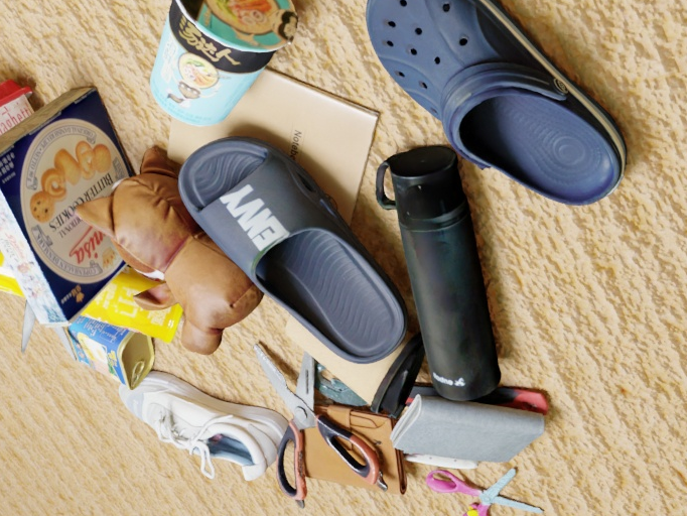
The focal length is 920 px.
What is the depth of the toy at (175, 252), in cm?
94.0
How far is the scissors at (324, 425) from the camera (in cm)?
105.7
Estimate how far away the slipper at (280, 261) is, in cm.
85.4
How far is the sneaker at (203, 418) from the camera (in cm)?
115.3
